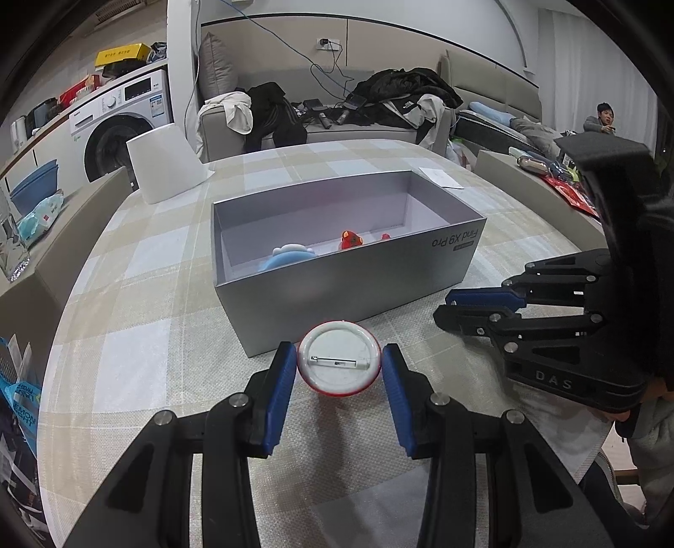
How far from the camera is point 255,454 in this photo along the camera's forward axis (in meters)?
0.07

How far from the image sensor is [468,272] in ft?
0.71

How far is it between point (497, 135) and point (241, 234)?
2032 mm

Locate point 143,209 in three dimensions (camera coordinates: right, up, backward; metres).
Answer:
(-0.314, 0.127, -0.322)

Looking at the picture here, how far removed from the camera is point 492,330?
126 millimetres

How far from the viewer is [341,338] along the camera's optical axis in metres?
0.13

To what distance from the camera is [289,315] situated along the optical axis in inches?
5.68

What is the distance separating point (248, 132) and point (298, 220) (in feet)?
3.28

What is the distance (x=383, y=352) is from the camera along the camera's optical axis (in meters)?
0.12

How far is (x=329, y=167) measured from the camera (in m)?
0.40

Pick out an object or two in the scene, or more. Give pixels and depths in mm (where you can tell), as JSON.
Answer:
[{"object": "white paper roll", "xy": [162, 162], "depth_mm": 305}, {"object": "open silver box", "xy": [350, 278], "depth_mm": 144}, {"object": "paper slip", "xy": [440, 176], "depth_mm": 395}, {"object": "round pin badge", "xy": [339, 358], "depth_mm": 125}, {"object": "red charm", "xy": [351, 240]}]

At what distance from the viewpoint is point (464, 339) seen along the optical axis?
16.6cm

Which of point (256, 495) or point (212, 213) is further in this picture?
point (212, 213)

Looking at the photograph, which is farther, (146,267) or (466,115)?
(466,115)

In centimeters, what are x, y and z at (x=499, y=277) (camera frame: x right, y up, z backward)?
(15.5, 1.1, -21.4)

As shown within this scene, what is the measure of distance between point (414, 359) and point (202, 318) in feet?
0.50

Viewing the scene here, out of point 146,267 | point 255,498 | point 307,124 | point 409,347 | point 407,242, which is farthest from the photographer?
point 307,124

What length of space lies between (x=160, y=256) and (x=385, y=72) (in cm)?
173.3
